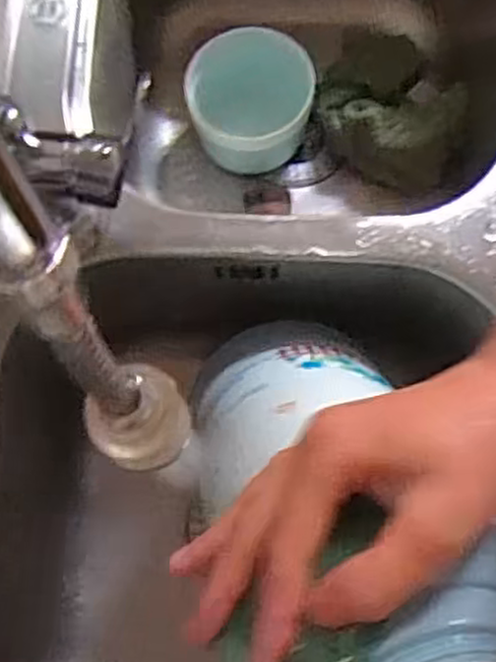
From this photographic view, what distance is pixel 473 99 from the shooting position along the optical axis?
65.4 centimetres

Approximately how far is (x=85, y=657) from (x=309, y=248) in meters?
0.36

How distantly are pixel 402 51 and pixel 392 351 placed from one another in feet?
0.95

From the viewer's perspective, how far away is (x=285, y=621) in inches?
10.40

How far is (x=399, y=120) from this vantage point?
0.63 meters

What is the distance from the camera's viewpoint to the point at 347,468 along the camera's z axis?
0.27m

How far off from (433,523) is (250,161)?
47.2 centimetres

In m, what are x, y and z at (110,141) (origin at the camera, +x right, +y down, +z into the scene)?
(-0.080, -0.110, 0.437)

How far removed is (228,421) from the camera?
0.47 m

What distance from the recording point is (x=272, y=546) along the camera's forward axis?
271 millimetres

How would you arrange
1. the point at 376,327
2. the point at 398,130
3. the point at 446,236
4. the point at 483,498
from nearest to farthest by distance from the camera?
the point at 483,498 < the point at 446,236 < the point at 376,327 < the point at 398,130

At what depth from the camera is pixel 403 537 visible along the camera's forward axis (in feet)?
0.82

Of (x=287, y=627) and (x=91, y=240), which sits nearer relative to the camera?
(x=287, y=627)

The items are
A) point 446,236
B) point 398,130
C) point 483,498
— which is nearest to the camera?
point 483,498

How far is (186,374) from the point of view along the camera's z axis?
0.61m

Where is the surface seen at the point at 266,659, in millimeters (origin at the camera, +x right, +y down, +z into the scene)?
(6, 117, 266)

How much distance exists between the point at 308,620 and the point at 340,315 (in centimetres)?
33.7

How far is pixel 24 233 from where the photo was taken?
0.18 metres

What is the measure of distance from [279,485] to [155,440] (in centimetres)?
6.0

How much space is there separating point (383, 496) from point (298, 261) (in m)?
0.26

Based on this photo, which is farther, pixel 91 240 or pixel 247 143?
pixel 247 143

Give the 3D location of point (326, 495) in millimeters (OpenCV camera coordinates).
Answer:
(28, 59, 267)

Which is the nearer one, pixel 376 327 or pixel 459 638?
pixel 459 638
